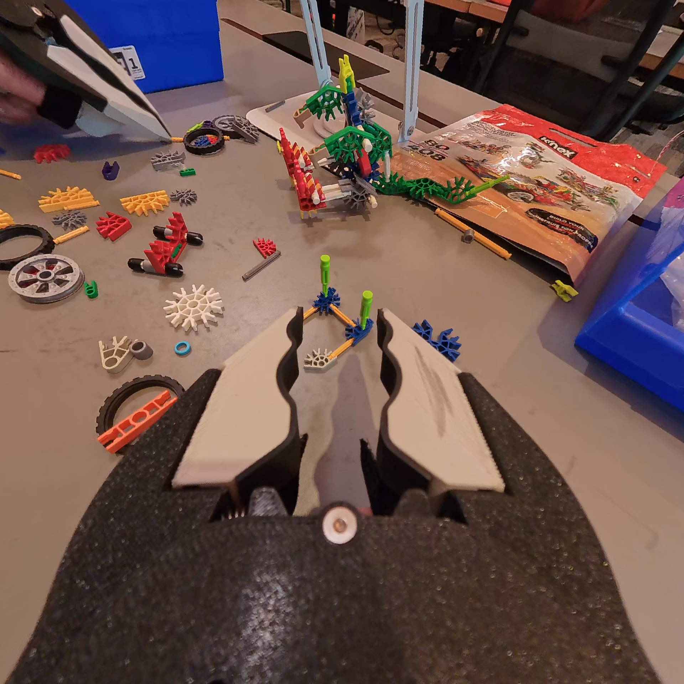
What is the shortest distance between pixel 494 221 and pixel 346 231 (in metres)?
0.139

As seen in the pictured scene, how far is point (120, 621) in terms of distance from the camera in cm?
4.1

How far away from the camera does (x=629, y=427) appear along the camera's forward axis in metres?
0.188

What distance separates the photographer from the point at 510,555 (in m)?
0.048

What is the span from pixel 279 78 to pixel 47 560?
606 mm

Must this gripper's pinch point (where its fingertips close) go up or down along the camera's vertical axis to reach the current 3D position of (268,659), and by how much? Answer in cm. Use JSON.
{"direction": "down", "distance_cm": 5.7}

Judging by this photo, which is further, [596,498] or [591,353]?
[591,353]

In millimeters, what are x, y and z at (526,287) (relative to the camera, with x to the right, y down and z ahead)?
(161, -47, 251)

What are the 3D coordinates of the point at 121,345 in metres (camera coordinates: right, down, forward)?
(-0.138, 0.002, 0.180)

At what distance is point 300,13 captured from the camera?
8.358ft

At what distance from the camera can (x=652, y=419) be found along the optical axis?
0.193 meters

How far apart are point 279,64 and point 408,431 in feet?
2.142

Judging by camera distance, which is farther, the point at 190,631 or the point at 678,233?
the point at 678,233

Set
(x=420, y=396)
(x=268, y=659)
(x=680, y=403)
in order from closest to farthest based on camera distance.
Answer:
(x=268, y=659) → (x=420, y=396) → (x=680, y=403)

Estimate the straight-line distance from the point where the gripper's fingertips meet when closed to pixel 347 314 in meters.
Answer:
0.065

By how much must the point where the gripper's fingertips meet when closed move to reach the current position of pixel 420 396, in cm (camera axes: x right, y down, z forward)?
(2.2, 3.1, -6.8)

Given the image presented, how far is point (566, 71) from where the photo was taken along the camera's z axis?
37.93 inches

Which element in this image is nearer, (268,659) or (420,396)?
(268,659)

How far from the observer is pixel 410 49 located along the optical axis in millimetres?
265

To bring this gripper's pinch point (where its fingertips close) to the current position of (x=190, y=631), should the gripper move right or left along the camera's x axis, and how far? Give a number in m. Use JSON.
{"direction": "left", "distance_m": 0.022}

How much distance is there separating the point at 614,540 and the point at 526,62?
4.930 feet

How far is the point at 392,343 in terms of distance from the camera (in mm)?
107

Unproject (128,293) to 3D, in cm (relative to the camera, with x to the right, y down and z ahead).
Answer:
(-15.5, -3.5, 20.8)

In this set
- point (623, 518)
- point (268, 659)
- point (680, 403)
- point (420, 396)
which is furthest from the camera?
point (680, 403)

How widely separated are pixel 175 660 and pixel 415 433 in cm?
5.7

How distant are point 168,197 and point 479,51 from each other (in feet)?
6.804

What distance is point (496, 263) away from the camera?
265mm
